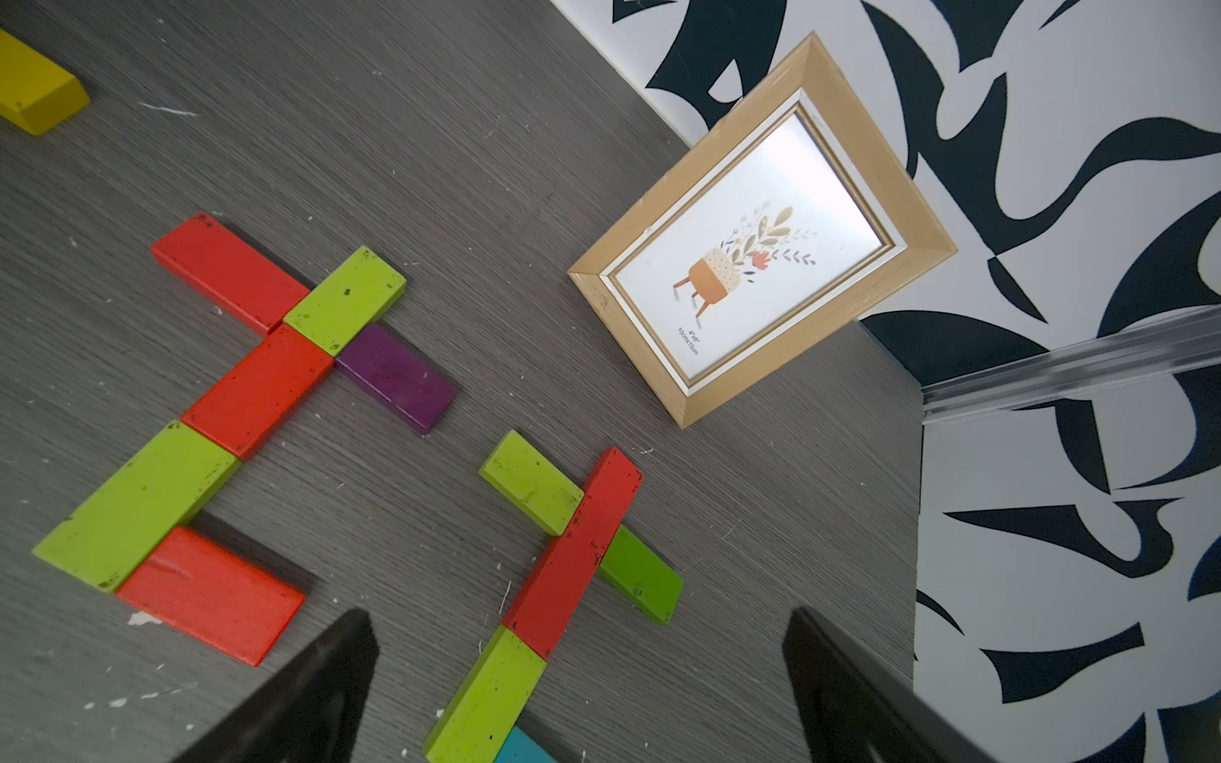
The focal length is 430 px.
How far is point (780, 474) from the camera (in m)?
0.38
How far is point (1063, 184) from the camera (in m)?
0.38
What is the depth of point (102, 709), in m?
0.17
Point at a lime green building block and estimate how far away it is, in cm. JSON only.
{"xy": [477, 721], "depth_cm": 20.6}
